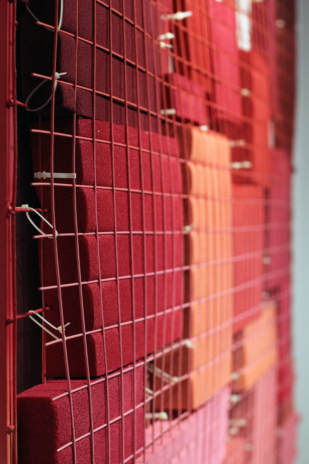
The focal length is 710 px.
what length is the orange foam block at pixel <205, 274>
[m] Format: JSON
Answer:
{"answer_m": 0.338}
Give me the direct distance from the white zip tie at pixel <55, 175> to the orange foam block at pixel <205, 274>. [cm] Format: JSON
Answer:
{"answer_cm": 31.2}
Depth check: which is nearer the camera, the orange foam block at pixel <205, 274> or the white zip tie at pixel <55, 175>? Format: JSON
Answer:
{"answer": "white zip tie"}
